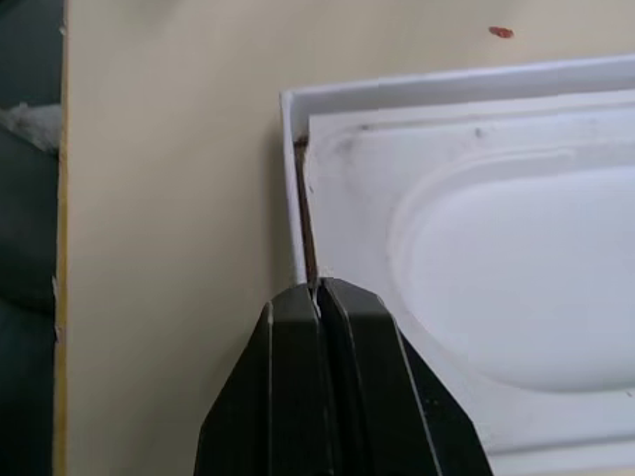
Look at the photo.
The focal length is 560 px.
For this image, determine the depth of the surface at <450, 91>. 13.1 cm
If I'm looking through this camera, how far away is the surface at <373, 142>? 12.7 cm
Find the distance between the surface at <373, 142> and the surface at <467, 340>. 4.8 cm
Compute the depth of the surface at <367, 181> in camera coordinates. 12.2 cm
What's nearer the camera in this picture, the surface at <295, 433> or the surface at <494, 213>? The surface at <295, 433>
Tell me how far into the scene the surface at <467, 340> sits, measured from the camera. 10.9 cm
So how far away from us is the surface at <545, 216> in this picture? 12.5 cm
